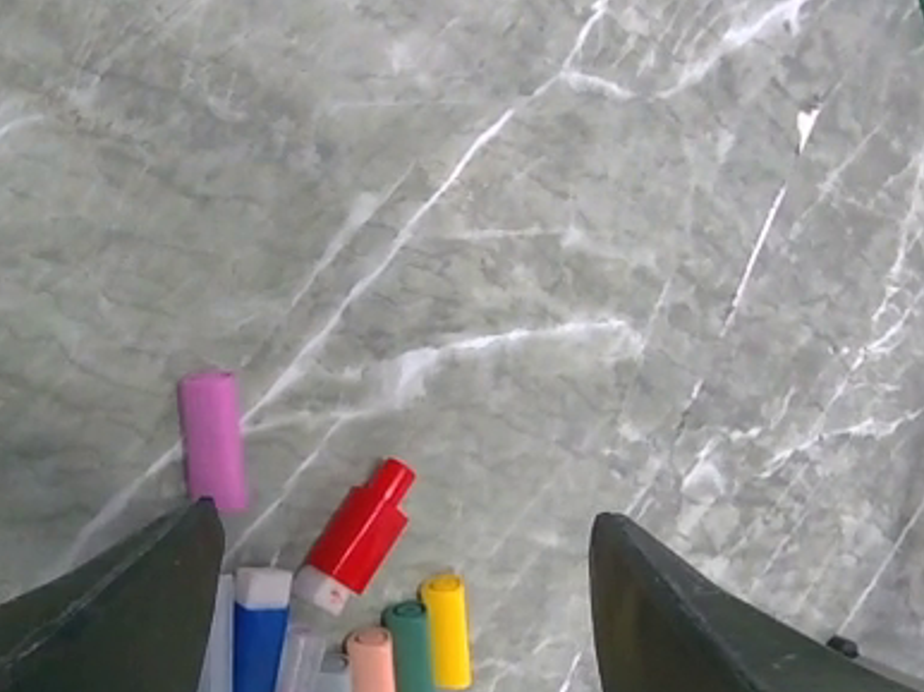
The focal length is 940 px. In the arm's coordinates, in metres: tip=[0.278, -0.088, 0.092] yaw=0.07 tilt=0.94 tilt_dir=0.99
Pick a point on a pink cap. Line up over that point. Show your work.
Pink cap: at (209, 393)
Spot straight below the gripper: (201, 450)
Error right in the image: about 0.003 m
Error up in the image: about 0.013 m
Image right, in the arm's axes = (cos(yaw), sin(yaw)) = (cos(0.07), sin(0.07)) = (0.998, 0.070)
Image up, in the arm's axes = (-sin(yaw), cos(yaw)) = (-0.070, 0.998)
Move = error right * image right + error up * image up = 0.003 * (0.998, 0.070) + 0.013 * (-0.070, 0.998) = (0.002, 0.013) m
New position = tip + move = (0.278, -0.088) + (0.002, 0.013) = (0.280, -0.075) m
Length of the move = sqrt(0.002^2 + 0.013^2) = 0.013 m
Lined up to begin with (within 0.02 m)? 0.013 < 0.02, so yes
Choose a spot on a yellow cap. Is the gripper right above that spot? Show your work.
Yellow cap: at (441, 592)
Spot straight below the gripper: (201, 450)
Error right in the image: about 0.069 m
Error up in the image: about -0.048 m
Image right, in the arm's axes = (cos(yaw), sin(yaw)) = (cos(0.07), sin(0.07)) = (0.998, 0.070)
Image up, in the arm's axes = (-sin(yaw), cos(yaw)) = (-0.070, 0.998)
Move = error right * image right + error up * image up = 0.069 * (0.998, 0.070) + (-0.048) * (-0.070, 0.998) = (0.072, -0.043) m
New position = tip + move = (0.278, -0.088) + (0.072, -0.043) = (0.350, -0.131) m
Length of the move = sqrt(0.072^2 + (-0.043)^2) = 0.084 m
Lined up (within 0.02 m)? 0.084 >= 0.02, so no
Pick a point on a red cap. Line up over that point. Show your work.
Red cap: at (357, 537)
Spot straight below the gripper: (201, 450)
Error right in the image: about 0.038 m
Error up in the image: about -0.026 m
Image right, in the arm's axes = (cos(yaw), sin(yaw)) = (cos(0.07), sin(0.07)) = (0.998, 0.070)
Image up, in the arm's axes = (-sin(yaw), cos(yaw)) = (-0.070, 0.998)
Move = error right * image right + error up * image up = 0.038 * (0.998, 0.070) + (-0.026) * (-0.070, 0.998) = (0.040, -0.023) m
New position = tip + move = (0.278, -0.088) + (0.040, -0.023) = (0.318, -0.111) m
Length of the move = sqrt(0.040^2 + (-0.023)^2) = 0.046 m
Lined up to begin with (within 0.02 m)? 0.046 >= 0.02, so no
